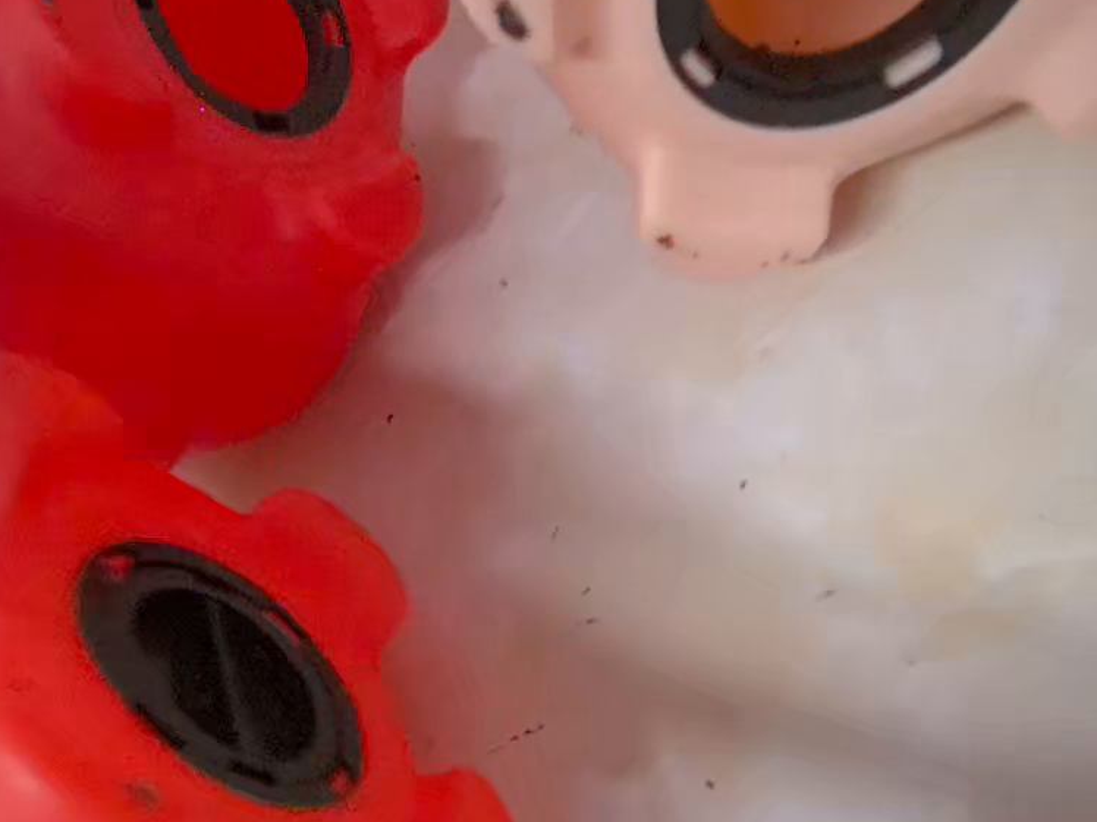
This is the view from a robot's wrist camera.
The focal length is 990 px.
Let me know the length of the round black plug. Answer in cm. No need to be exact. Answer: 4 cm.
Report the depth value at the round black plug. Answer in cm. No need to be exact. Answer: 12 cm.
